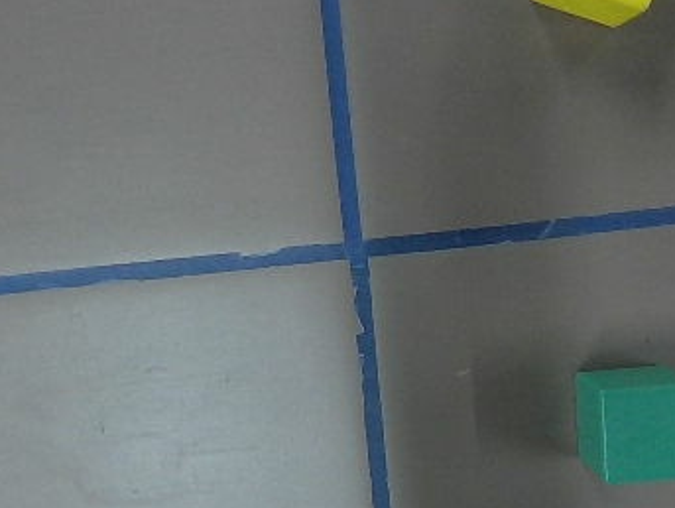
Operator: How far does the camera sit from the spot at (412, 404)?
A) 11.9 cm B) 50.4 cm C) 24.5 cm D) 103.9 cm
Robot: B
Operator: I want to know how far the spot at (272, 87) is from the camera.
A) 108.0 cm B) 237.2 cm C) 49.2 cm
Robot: C
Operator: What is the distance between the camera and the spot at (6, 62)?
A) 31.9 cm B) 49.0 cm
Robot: B
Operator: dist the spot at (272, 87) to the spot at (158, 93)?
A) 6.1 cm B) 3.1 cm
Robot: A
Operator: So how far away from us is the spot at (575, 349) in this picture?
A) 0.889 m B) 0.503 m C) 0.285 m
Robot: B
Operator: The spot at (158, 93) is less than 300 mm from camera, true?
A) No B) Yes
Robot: A
